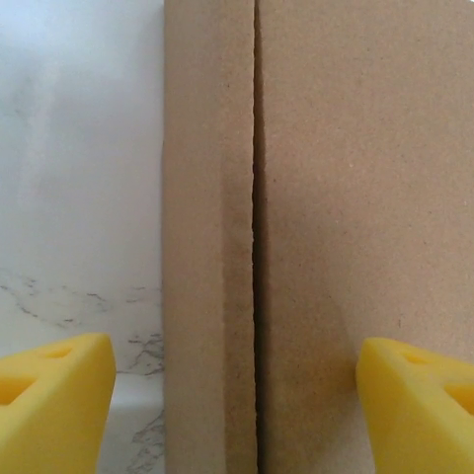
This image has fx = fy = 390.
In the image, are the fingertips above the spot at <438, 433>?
yes
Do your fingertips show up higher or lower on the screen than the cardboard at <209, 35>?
lower
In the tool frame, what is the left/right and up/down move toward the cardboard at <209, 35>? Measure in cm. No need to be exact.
left 1, then up 7
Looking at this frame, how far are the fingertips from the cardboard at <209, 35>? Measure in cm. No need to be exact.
8
